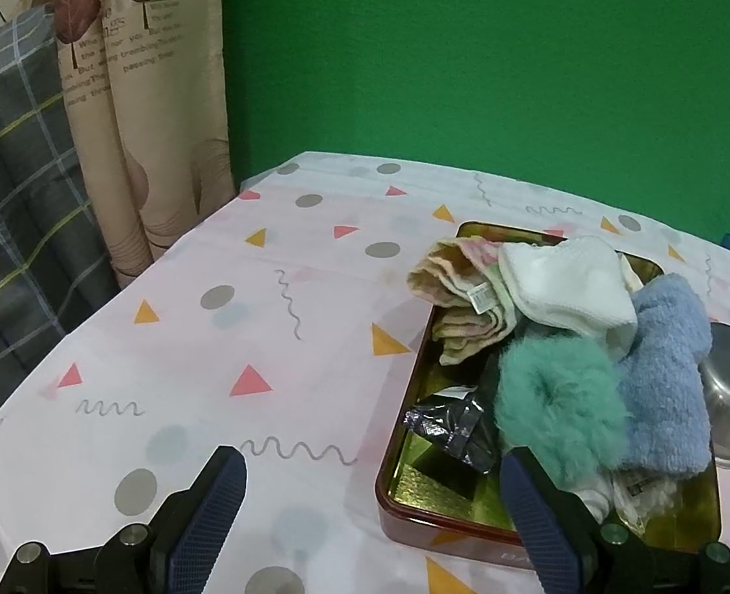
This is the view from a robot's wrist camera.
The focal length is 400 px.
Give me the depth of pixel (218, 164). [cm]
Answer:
approx. 58.2 cm
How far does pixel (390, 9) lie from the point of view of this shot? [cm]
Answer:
approx. 42.9 cm
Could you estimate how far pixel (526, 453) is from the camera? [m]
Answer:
approx. 0.102 m
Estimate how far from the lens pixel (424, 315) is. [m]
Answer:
approx. 0.301 m
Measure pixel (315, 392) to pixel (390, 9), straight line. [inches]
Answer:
approx. 18.8 in
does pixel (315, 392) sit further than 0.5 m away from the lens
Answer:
no
